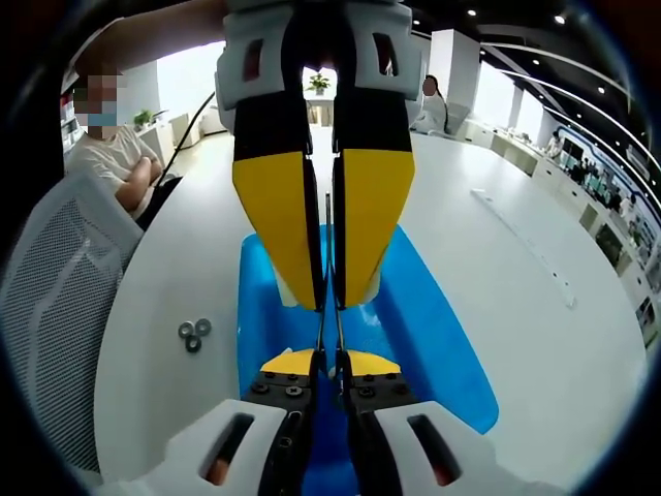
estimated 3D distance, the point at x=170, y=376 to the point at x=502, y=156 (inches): 134.2
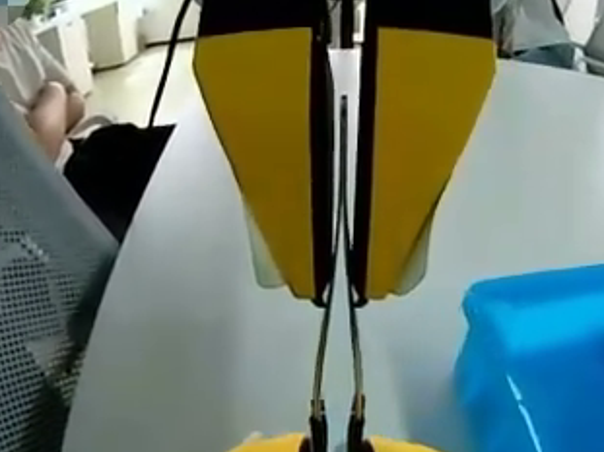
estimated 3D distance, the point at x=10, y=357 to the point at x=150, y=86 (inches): 124.3
